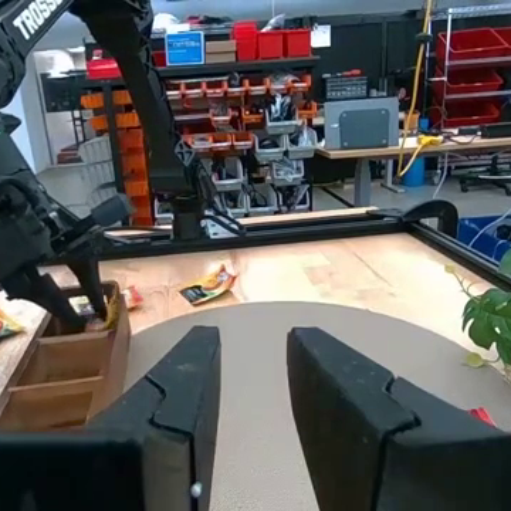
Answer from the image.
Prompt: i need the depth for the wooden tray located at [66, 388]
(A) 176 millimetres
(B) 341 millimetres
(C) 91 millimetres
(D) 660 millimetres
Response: (B) 341 millimetres

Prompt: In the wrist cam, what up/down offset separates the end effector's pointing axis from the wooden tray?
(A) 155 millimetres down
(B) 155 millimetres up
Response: (A) 155 millimetres down

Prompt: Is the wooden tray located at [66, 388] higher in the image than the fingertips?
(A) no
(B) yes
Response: (A) no

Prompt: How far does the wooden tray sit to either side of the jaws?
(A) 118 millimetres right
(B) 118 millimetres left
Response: (B) 118 millimetres left

